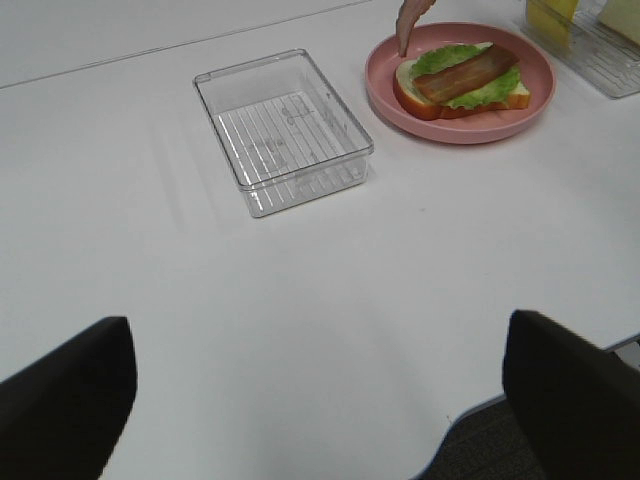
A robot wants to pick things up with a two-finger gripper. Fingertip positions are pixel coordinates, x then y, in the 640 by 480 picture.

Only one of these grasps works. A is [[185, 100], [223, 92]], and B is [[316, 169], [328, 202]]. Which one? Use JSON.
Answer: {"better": "B", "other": "finger_hits_object"}

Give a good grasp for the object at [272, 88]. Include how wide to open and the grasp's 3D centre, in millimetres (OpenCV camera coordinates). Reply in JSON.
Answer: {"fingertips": [[311, 123], [357, 110]], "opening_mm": 53, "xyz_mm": [18, -110, 534]}

